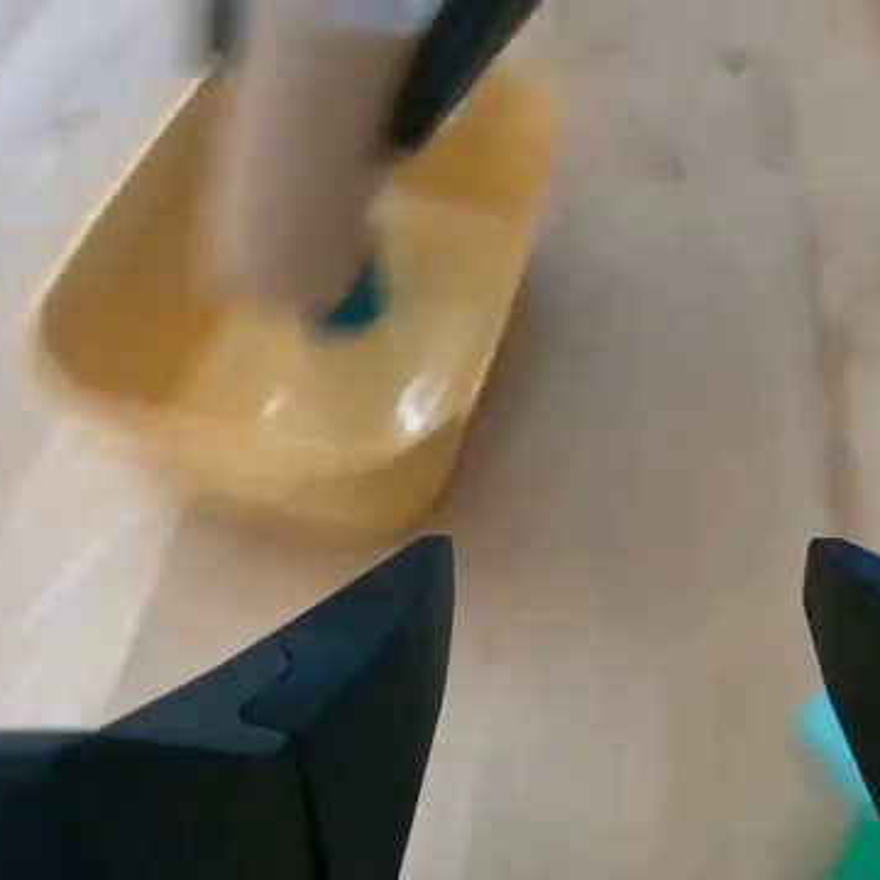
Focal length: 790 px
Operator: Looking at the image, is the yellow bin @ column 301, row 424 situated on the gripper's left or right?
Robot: Left.
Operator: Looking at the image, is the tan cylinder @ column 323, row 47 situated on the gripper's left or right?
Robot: Left.
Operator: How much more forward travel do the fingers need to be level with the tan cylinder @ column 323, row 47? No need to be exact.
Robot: ~2 in.
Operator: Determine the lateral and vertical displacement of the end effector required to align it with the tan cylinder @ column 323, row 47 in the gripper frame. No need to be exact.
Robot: Left 2 in, up 3 in.
